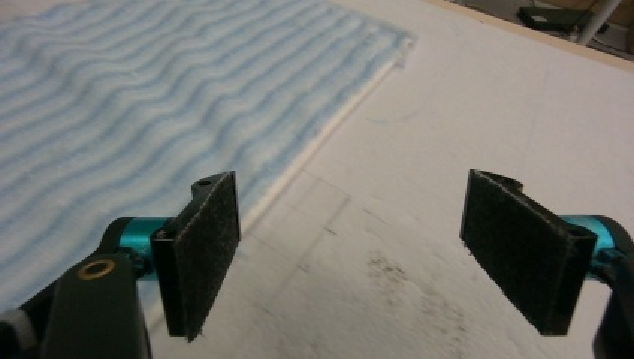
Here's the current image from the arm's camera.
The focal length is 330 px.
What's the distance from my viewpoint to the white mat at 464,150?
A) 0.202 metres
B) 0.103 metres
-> A
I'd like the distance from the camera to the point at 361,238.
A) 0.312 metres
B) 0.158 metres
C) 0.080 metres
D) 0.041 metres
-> B
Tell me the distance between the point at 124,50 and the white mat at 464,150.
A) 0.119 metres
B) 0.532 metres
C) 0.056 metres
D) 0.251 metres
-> D
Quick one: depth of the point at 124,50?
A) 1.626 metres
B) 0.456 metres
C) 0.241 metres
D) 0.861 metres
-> C
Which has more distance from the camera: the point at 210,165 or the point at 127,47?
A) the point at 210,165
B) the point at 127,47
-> B
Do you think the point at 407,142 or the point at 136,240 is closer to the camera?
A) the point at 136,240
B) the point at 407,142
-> A
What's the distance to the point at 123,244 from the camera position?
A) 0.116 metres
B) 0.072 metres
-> B
